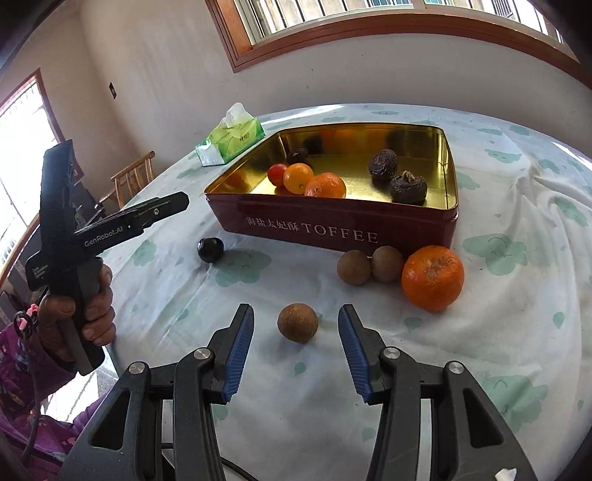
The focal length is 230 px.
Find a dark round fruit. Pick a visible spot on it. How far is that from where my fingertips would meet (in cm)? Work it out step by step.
Where the fingertips would meet: at (296, 314), depth ≈ 12.9 cm
Dark round fruit: at (210, 250), depth ≈ 20.8 cm
Forward = object depth - fingertip depth = 20.8 - 12.9 = 7.9 cm
Right of the fingertips ≈ -8.2 cm
Down from the fingertips ≈ -3.8 cm
Straight-line distance = sqrt(forward^2 + right^2 + down^2) = sqrt(7.9^2 + (-8.2)^2 + (-3.8)^2) = 12.0 cm
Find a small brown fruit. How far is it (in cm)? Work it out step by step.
Position in the image: (298, 323)
Edges: (279, 313), (316, 331)
Span in the image = sqrt((316 - 279)^2 + (331 - 313)^2) = 41 px
Real span ≈ 2.5 cm
Depth = focal length * real span / span in the image = 230 * 2.5 / 41 = 14.0 cm
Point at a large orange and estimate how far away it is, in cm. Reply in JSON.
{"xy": [433, 278], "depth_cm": 11.1}
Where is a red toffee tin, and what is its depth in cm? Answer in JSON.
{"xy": [333, 226], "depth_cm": 16.5}
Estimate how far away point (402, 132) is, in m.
0.232
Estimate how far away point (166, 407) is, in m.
0.122
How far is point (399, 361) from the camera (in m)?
0.069
